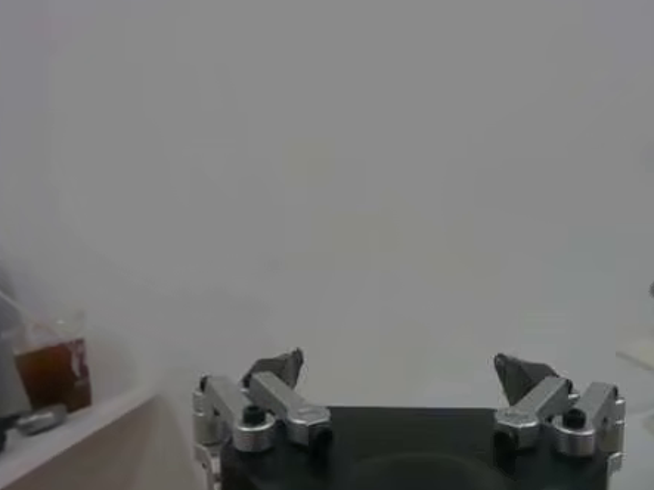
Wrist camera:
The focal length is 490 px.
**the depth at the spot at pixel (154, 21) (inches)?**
28.7 in.

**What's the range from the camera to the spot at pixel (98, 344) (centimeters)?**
76.5 cm.

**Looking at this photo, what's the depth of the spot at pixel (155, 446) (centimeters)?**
76.2 cm.

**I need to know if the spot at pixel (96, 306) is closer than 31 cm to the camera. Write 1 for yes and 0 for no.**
0

